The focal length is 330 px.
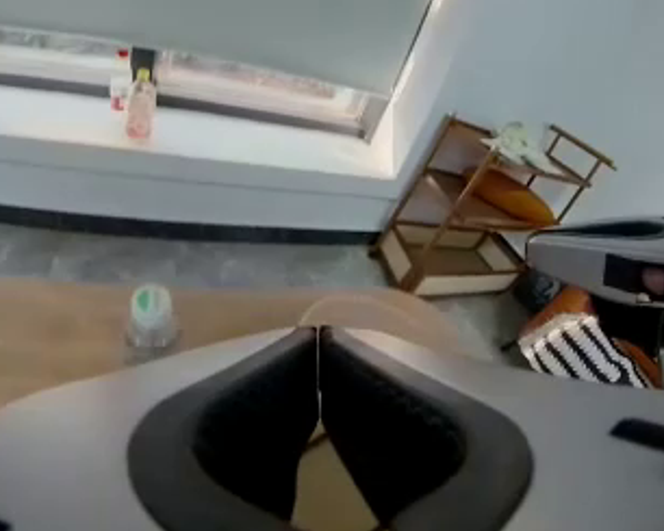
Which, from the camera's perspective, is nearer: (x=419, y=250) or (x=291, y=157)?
(x=291, y=157)

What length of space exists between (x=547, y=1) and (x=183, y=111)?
1541 mm

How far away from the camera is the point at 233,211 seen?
4.004ft

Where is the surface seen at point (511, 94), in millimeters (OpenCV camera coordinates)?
(792, -697, 1182)

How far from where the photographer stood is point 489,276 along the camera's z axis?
1513mm

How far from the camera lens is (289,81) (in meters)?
1.299

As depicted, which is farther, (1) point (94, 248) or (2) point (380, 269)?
(2) point (380, 269)

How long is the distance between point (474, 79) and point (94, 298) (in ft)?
4.457

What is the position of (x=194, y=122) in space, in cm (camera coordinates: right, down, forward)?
(-52.8, -51.9, 109.5)

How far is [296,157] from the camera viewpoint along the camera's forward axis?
1.183 metres

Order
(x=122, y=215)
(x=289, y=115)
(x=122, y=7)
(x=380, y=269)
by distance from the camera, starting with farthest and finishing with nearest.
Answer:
(x=380, y=269)
(x=289, y=115)
(x=122, y=215)
(x=122, y=7)

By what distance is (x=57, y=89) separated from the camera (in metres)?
0.894

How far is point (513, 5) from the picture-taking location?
855mm

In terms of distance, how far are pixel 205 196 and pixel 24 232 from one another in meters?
0.751

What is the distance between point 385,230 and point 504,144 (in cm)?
65.7

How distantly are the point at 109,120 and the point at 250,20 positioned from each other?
611 mm

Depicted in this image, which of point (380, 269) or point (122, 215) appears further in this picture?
point (380, 269)

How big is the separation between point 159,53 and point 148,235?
710 millimetres

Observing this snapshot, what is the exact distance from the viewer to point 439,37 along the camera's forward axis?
1.011 metres

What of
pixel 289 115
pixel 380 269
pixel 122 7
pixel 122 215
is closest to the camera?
pixel 122 7

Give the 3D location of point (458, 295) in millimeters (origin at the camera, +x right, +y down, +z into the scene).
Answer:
(618, 166, 1605)

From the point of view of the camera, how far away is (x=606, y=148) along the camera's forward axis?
1.488 m

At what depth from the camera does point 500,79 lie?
1.105m
